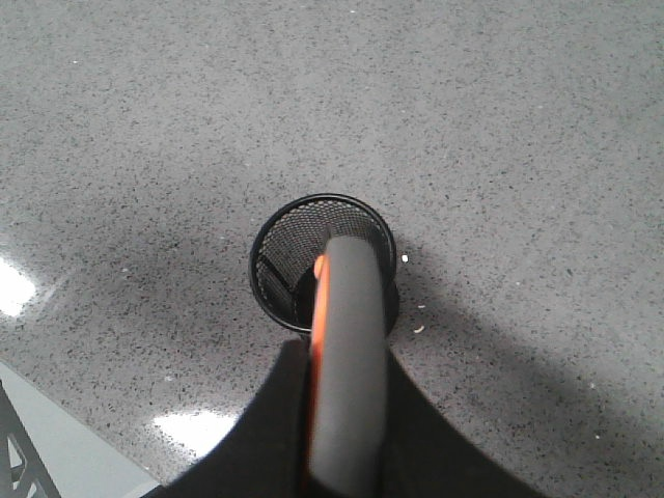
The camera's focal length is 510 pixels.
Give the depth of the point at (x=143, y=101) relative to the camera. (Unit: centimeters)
Depth: 50.5 centimeters.
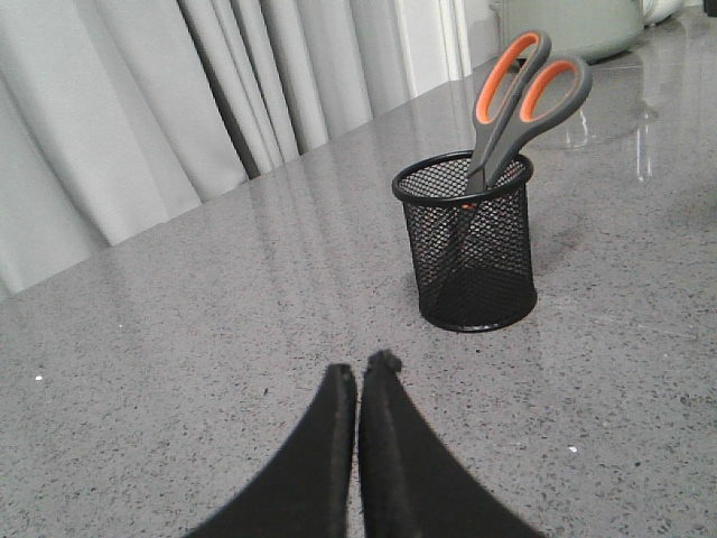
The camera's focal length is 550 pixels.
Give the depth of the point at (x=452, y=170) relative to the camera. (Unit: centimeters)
Depth: 39.7 centimeters.
